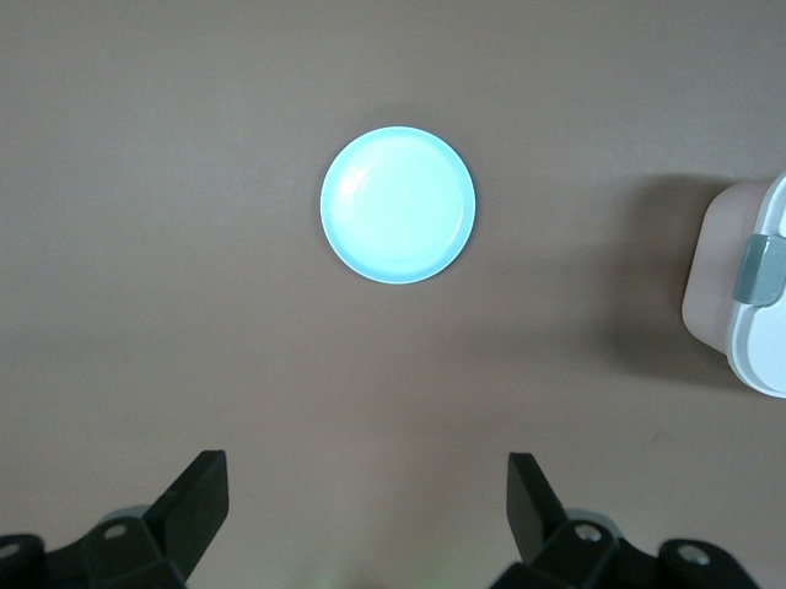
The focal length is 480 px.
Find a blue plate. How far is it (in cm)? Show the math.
Pixel: (397, 189)
Edge pixels: (397, 127), (397, 282)
Apparent size = 282 - 127 = 155 px
Physical size: about 18.4 cm
Depth = focal length * physical size / apparent size = 480 * 18.4 / 155 = 57.0 cm
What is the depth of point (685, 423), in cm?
62.6
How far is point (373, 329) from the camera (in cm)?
61.3
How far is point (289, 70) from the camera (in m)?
0.559
